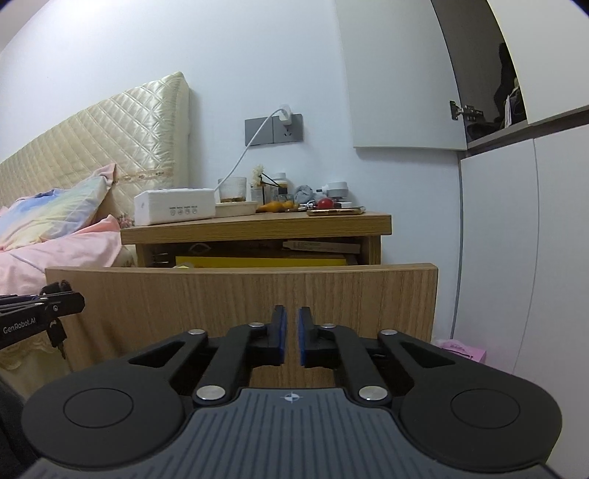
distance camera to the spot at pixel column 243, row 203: 56.7 cm
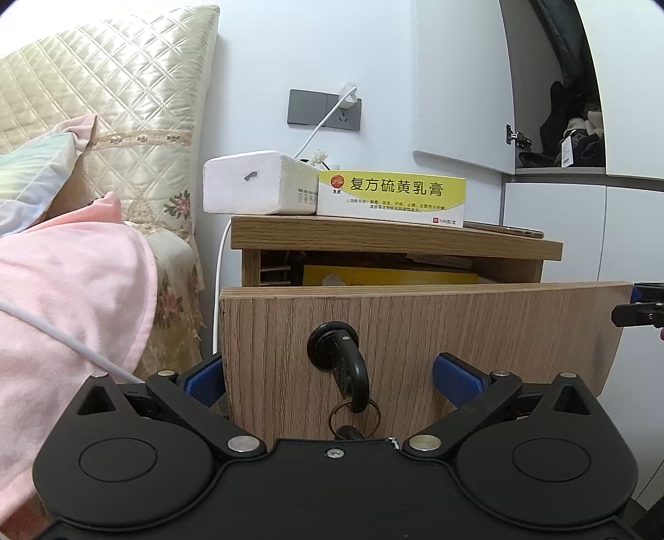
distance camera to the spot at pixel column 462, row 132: 71.5 cm
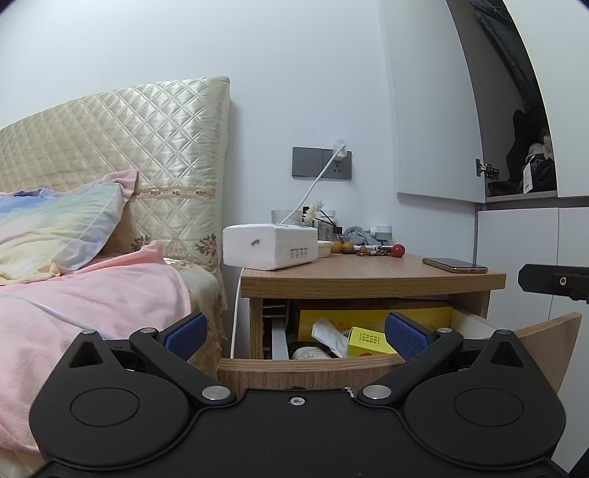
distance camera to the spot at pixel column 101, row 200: 46.5 cm
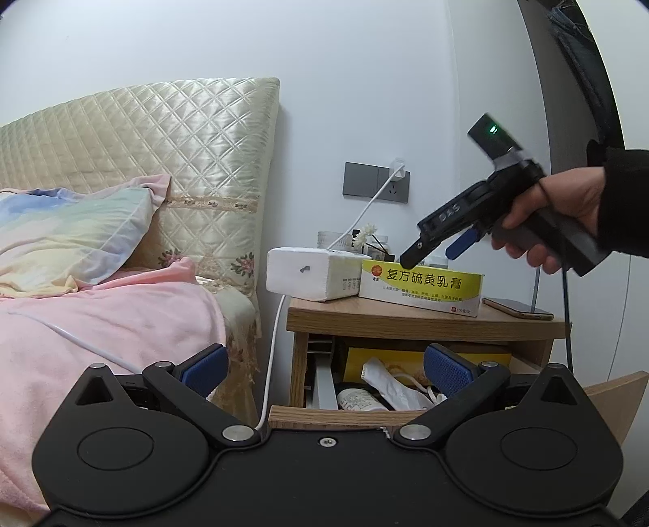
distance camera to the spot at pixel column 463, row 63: 70.2 cm
